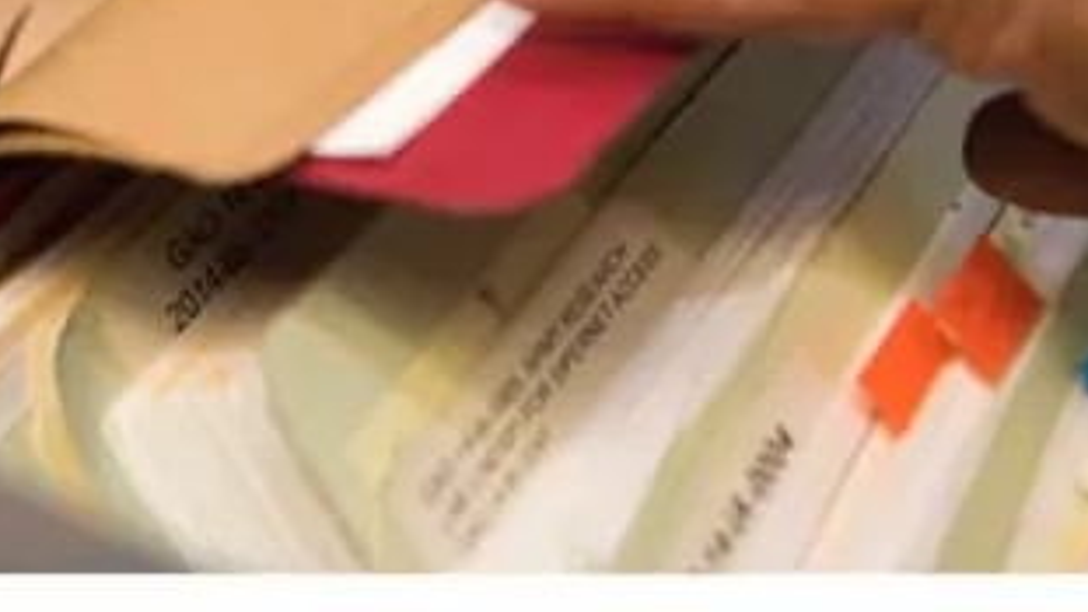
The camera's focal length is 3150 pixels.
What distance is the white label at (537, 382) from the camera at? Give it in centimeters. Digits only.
54.2
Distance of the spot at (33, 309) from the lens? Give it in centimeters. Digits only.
53.5
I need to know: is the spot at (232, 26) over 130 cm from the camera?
No
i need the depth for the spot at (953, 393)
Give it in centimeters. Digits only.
57.8
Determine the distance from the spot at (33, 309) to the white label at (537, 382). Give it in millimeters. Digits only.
87
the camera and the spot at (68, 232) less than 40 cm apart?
No
